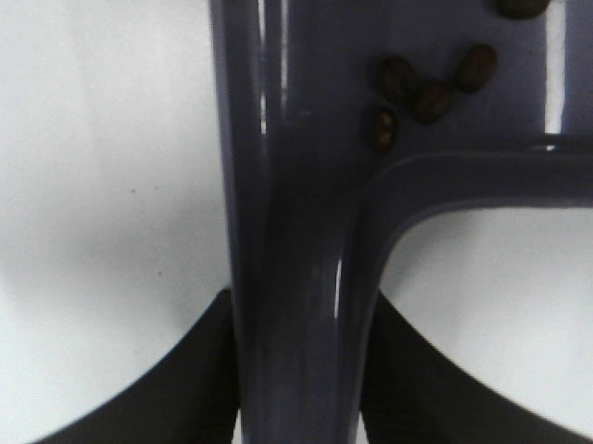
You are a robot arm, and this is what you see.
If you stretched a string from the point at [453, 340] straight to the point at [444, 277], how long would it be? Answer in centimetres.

2.8 centimetres

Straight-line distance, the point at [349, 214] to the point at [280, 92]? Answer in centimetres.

3.9 centimetres

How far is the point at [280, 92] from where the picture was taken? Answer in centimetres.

11.7 centimetres

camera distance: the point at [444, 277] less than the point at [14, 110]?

No

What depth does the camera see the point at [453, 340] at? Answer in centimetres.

15.8 centimetres

